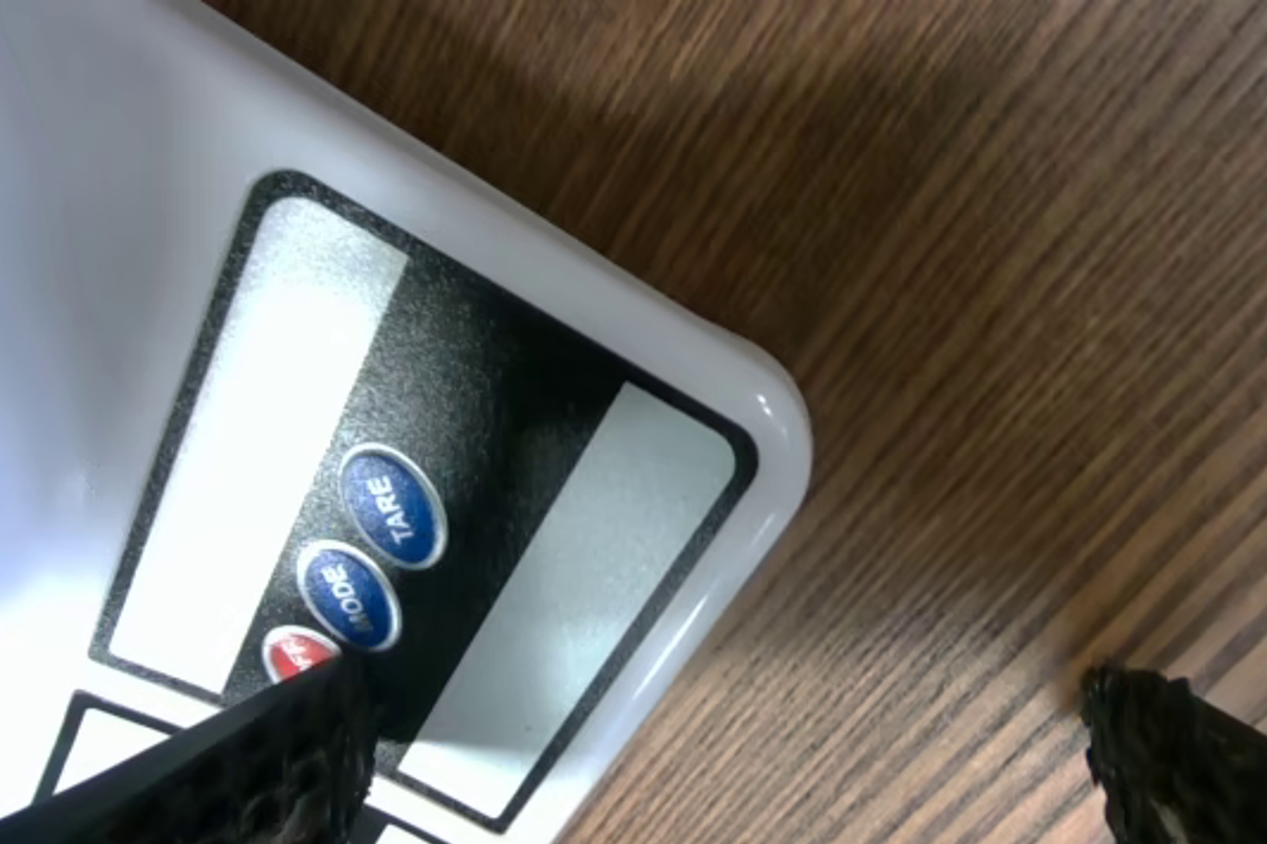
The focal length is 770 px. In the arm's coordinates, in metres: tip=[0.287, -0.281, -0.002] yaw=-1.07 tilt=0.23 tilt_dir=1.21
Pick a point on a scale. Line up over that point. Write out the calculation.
Scale: at (131, 193)
Going straight down, the gripper lands at: (753, 657)
Error right in the picture ≈ -0.057 m
Error up in the picture ≈ 0.060 m
Picture right, in the arm's axes = (cos(yaw), sin(yaw)) = (cos(-1.07), sin(-1.07)) = (0.480, -0.877)
Picture up, in the arm's axes = (-sin(yaw), cos(yaw)) = (0.877, 0.480)
Move = error right · picture right + error up · picture up = -0.057 · (0.480, -0.877) + 0.060 · (0.877, 0.480) = (0.025, 0.079) m
New position = tip + move = (0.287, -0.281) + (0.025, 0.079) = (0.312, -0.202) m
Length of the move = √(0.025² + 0.079²) = 0.083 m
Lined up to begin with (within 0.02 m)? 0.083 ≥ 0.02, so no
